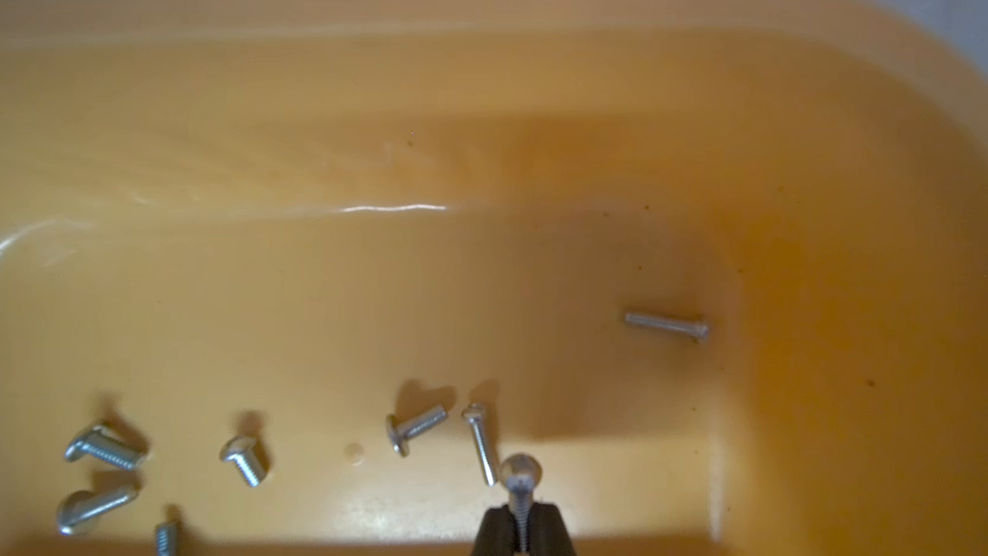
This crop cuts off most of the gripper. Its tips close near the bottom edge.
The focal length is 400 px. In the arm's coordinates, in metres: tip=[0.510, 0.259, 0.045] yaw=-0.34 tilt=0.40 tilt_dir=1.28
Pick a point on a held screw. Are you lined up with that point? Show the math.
Held screw: at (522, 471)
Spot straight below the gripper: (519, 496)
Offset right in the image ≈ 0.001 m
Offset up in the image ≈ 0.006 m
Image right, in the arm's axes = (cos(yaw), sin(yaw)) = (cos(-0.34), sin(-0.34)) = (0.943, -0.333)
Image up, in the arm's axes = (-sin(yaw), cos(yaw)) = (0.333, 0.943)
Move = offset right × image right + offset up × image up = 0.001 × (0.943, -0.333) + 0.006 × (0.333, 0.943) = (0.003, 0.005) m
Goal = tip + move = (0.510, 0.259) + (0.003, 0.005) = (0.513, 0.264) m
Length of the move = √(0.003² + 0.005²) = 0.006 m
Lined up (within 0.02 m)? 0.006 < 0.02, so yes
